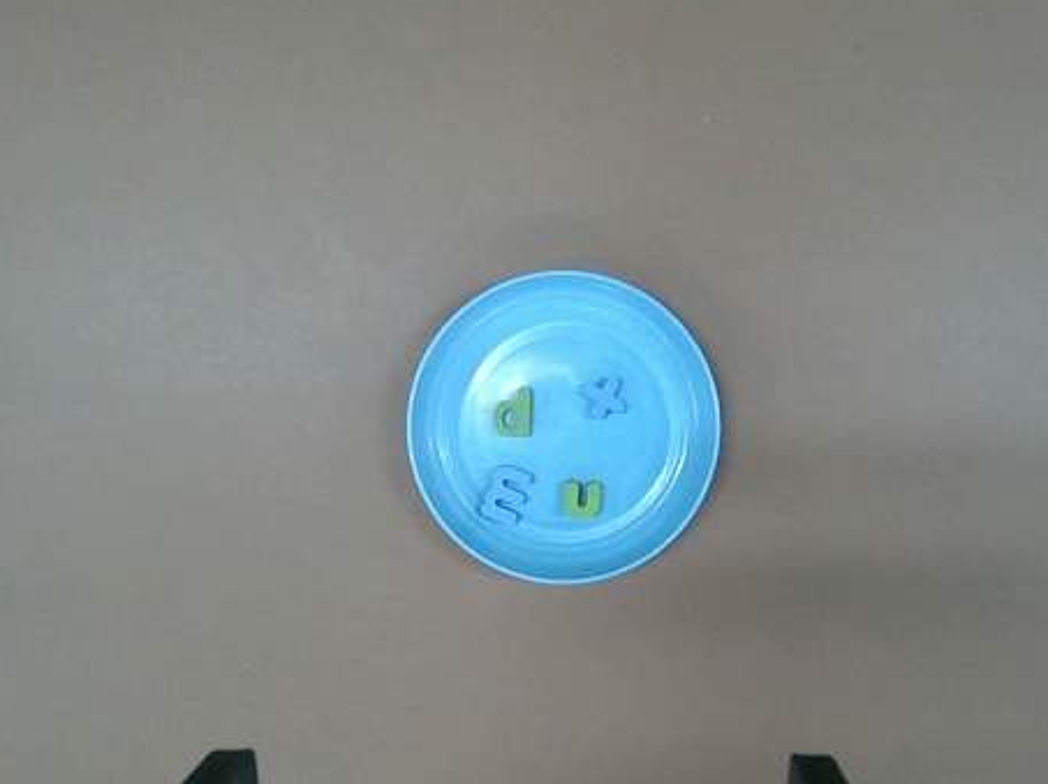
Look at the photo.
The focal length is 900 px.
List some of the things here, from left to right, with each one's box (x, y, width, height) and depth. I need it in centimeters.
blue plate: [407, 271, 315, 312]; 59.3 cm
blue letter: [479, 465, 55, 60]; 59.3 cm
green letter: [493, 386, 39, 51]; 58.8 cm
green letter: [564, 481, 40, 37]; 59.6 cm
blue letter: [578, 377, 49, 42]; 59.1 cm

